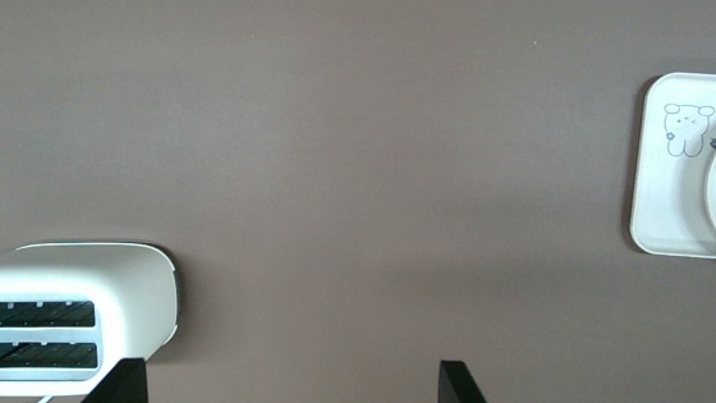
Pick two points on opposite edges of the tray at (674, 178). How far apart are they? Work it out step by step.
Real size ≈ 22.4 cm
Edge pixels: (678, 73), (678, 256)
Apparent size = 256 - 73 = 183 px
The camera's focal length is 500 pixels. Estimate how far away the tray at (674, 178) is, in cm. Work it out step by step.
Depth = focal length × real size / apparent size = 500 × 22.4 / 183 = 61.2 cm
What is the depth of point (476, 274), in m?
0.625
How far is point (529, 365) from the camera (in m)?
0.632
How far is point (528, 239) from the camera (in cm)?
62.0
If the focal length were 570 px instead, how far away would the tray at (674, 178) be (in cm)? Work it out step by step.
Depth = focal length × real size / apparent size = 570 × 22.4 / 183 = 69.8 cm
